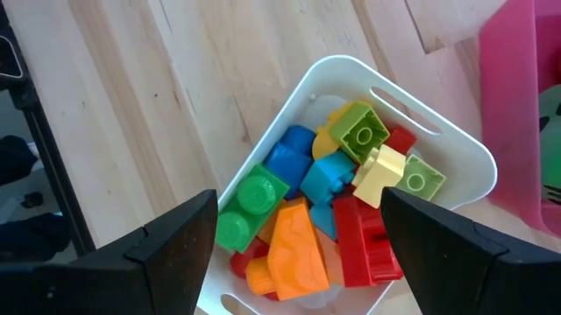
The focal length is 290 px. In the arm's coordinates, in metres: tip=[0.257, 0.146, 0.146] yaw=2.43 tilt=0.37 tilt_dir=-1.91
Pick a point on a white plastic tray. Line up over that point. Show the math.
White plastic tray: at (438, 141)
Going straight down, the gripper lands at: (313, 178)
Gap right in the image: about 0.090 m
Gap up in the image: about 0.027 m
Image right, in the arm's axes = (cos(yaw), sin(yaw)) = (cos(2.43), sin(2.43)) = (-0.757, 0.653)
Image up, in the arm's axes = (-sin(yaw), cos(yaw)) = (-0.653, -0.757)
Move = gap right * image right + gap up * image up = 0.090 * (-0.757, 0.653) + 0.027 * (-0.653, -0.757) = (-0.086, 0.038) m
Target = tip + move = (0.257, 0.146) + (-0.086, 0.038) = (0.171, 0.184) m
Distance to move = sqrt((-0.086)^2 + 0.038^2) = 0.094 m
Lined up before the move (within 0.02 m)? 0.094 >= 0.02, so no
